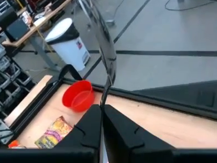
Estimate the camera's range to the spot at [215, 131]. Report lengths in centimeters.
About 39.2 centimeters.
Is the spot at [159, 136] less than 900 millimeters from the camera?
Yes.
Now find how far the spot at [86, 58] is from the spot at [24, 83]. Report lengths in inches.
About 35.5 inches.
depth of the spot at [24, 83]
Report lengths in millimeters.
About 2198 millimeters.
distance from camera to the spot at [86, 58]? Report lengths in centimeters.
About 249.8 centimeters.
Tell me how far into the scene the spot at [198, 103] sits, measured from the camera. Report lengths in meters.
About 0.846 meters.
